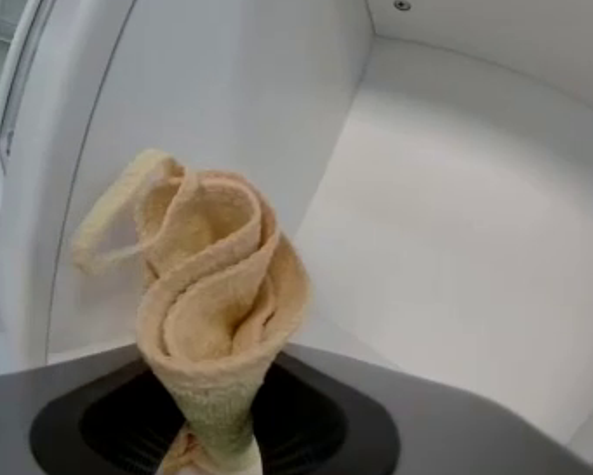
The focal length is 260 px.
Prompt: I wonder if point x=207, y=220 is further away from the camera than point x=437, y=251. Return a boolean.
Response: False

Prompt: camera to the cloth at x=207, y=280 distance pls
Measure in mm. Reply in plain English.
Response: Relative to the camera, the cloth at x=207, y=280 sits at a depth of 80 millimeters.

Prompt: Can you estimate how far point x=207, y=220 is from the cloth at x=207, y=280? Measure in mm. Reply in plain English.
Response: In the real scene, the cloth at x=207, y=280 and point x=207, y=220 are separated by 26 millimeters, point to point.

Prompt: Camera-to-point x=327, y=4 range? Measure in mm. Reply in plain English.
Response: Seen from the camera, point x=327, y=4 lies at a depth of 155 millimeters.

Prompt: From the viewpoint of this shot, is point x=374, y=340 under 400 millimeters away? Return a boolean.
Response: True

